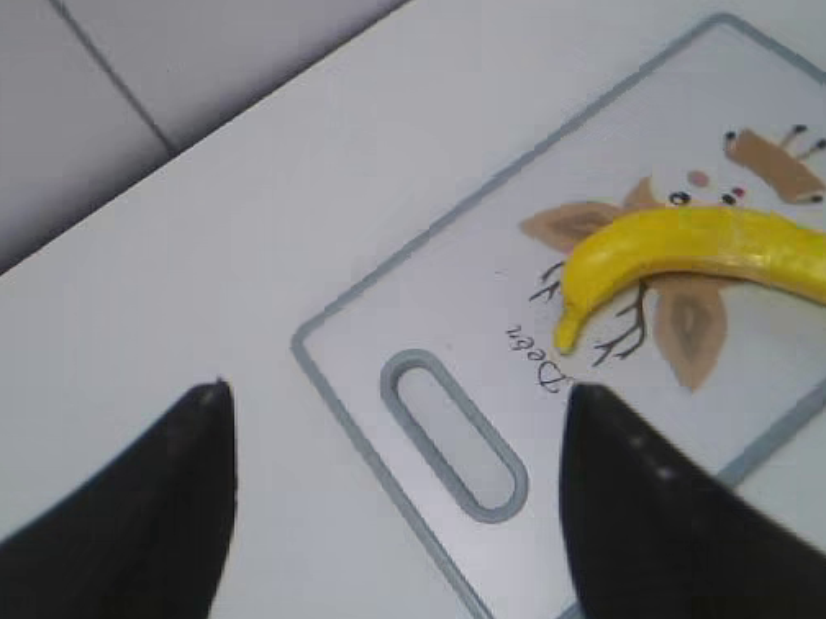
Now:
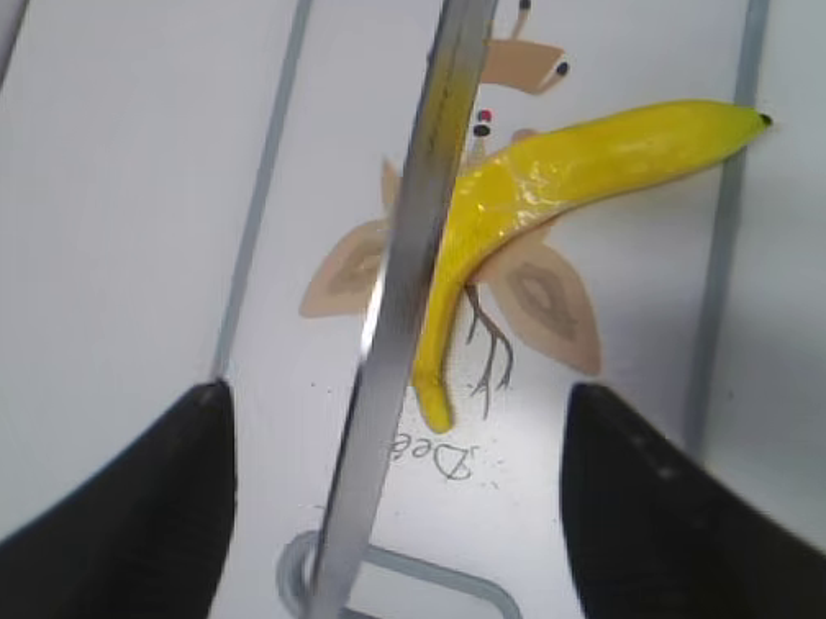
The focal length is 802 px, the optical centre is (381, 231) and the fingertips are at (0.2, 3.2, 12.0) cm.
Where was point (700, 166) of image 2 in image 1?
out of view
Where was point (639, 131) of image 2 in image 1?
out of view
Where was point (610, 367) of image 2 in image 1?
[704, 394]
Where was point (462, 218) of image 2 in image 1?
[675, 231]
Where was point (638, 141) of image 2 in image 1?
out of view
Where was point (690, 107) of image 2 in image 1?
out of view
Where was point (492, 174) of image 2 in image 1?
[717, 217]
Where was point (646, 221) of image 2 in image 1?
[801, 326]
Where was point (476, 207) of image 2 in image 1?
[689, 230]
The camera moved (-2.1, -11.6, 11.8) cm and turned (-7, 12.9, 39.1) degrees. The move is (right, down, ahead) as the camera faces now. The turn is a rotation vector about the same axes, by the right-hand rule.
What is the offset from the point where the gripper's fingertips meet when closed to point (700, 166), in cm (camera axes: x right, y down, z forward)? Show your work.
In image 1: out of view, so can't triangulate
Estimated depth ≈ 32.8 cm
Right of the camera ≈ 12.9 cm
Down from the camera ≈ -2.7 cm
Offset = (right, down, depth) - fingertips = (12.9, -2.7, 32.8) - (0.2, 3.2, 12.0) = (12.7, -5.9, 20.8) cm
Would closing now pinch that exact spot? no
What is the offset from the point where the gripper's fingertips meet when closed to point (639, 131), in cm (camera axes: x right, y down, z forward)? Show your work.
In image 1: out of view, so can't triangulate
Estimated depth ≈ 32.6 cm
Right of the camera = (x - centre x) * depth / focal length = (639 - 381) * 32.6 / 802 = 10.5 cm
Down from the camera = (y - centre y) * depth / focal length = (131 - 231) * 32.6 / 802 = -4.1 cm
Offset = (right, down, depth) - fingertips = (10.5, -4.1, 32.6) - (0.2, 3.2, 12.0) = (10.3, -7.3, 20.6) cm
Would closing now pinch that exact spot? no
